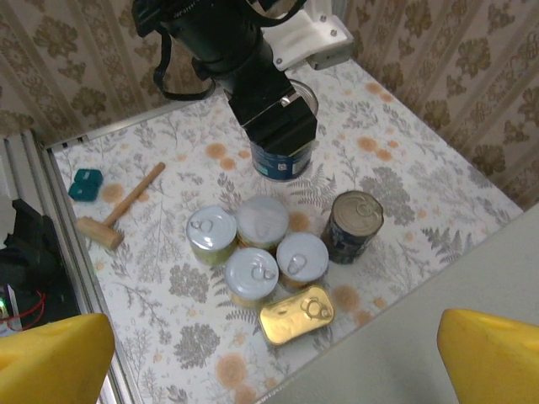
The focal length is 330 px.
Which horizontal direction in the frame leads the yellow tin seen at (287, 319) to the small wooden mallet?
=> left
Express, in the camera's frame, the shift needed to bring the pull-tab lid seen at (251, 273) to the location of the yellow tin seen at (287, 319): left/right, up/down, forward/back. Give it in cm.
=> 4.9 to the right, 5.7 down, 2.1 back
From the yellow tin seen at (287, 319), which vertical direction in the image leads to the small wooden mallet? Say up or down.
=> up
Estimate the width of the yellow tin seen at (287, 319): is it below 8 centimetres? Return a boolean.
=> True
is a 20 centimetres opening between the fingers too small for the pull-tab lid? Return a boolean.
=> False
